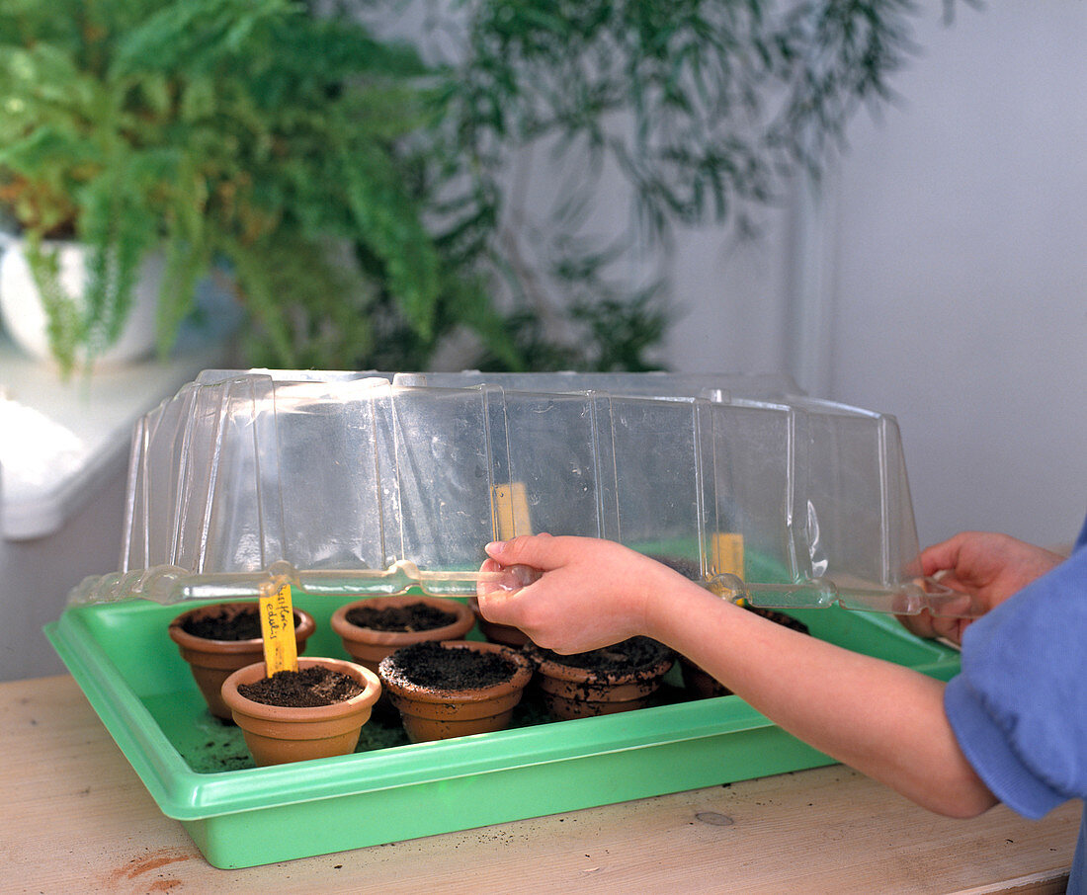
Checking: how far is the clear plastic propagator lid at pixel <515, 475> from the terracotta pot at pixel <301, 722>?
183 mm
Does the terracotta pot at pixel <301, 722> have a width larger than 100 mm? (yes/no)
no
